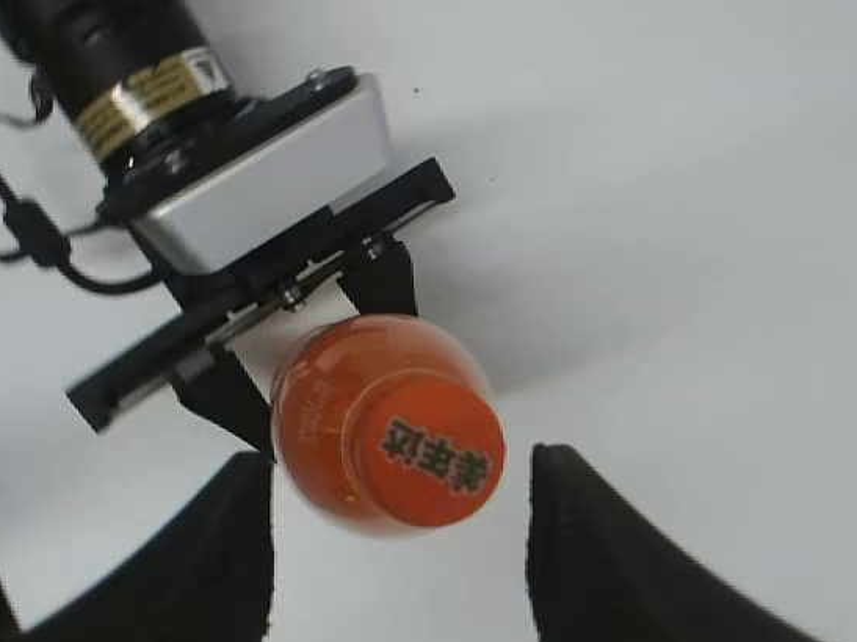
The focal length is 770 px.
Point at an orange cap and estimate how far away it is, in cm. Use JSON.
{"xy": [426, 442], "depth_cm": 14.8}
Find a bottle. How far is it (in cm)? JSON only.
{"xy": [384, 421], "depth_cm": 14.7}
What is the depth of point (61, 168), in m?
0.360
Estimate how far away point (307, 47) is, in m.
0.377
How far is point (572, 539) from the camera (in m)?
0.095
